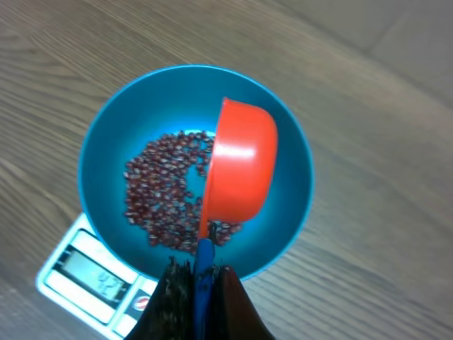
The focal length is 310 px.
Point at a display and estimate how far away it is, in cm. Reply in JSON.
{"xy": [87, 272], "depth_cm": 26.4}
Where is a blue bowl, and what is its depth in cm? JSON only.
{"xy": [167, 103], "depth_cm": 27.0}
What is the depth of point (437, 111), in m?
0.389
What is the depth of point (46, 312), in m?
0.266
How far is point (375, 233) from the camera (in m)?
0.324
